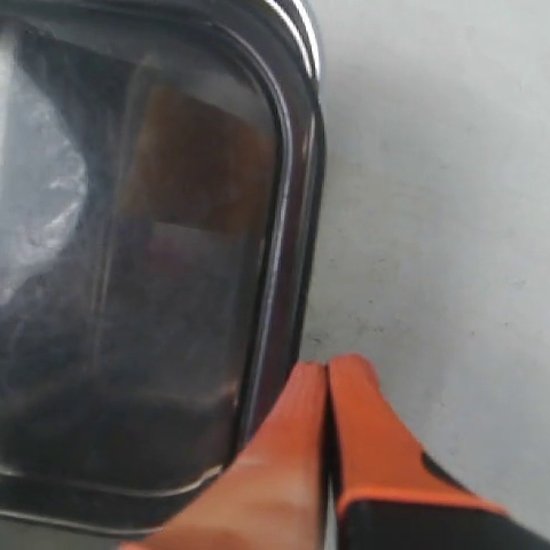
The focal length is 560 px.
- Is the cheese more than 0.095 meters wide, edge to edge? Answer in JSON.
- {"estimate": false}
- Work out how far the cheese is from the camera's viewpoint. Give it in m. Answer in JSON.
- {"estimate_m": 0.190}
